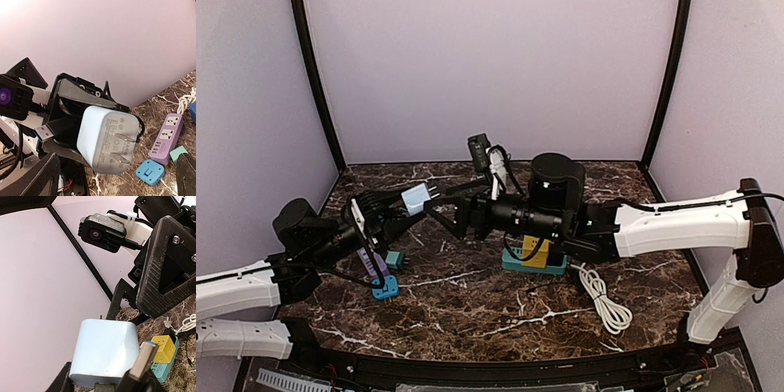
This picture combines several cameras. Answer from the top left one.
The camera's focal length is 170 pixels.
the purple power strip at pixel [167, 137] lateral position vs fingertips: right by 13.2cm
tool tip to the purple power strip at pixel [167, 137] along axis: 25.3cm
